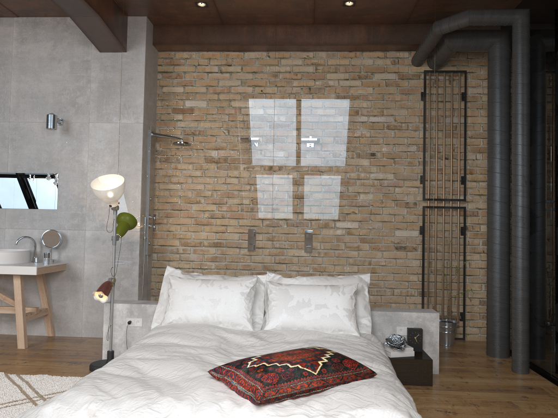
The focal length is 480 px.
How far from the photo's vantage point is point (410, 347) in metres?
3.75

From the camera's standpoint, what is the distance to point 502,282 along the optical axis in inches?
177

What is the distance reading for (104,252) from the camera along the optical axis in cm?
501

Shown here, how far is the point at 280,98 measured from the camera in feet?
14.2

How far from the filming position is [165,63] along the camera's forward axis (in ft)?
14.4

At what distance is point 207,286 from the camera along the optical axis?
3760 millimetres

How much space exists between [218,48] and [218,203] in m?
1.40

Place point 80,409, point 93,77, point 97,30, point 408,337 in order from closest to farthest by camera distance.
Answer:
point 80,409 → point 408,337 → point 97,30 → point 93,77

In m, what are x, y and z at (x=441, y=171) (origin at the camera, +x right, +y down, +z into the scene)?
(1.74, -0.41, 5.18)

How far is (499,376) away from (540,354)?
0.47 m

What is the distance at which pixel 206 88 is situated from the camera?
4367 millimetres

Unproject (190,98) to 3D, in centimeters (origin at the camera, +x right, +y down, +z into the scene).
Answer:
(-80, -100, 437)

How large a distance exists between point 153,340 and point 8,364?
5.07ft

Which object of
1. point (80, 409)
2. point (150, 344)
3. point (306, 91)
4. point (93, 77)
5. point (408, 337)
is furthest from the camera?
point (93, 77)

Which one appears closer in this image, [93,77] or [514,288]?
[514,288]

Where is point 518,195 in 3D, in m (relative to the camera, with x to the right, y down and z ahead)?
(2.01, -0.11, 4.06)

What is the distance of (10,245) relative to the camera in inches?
200

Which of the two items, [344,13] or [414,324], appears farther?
[344,13]

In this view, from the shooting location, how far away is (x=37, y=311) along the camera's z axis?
4.77 meters

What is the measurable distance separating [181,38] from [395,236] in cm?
262

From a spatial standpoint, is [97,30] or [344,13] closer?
[344,13]

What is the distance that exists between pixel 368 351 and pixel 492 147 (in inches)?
99.4

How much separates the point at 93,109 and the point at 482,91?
13.7ft
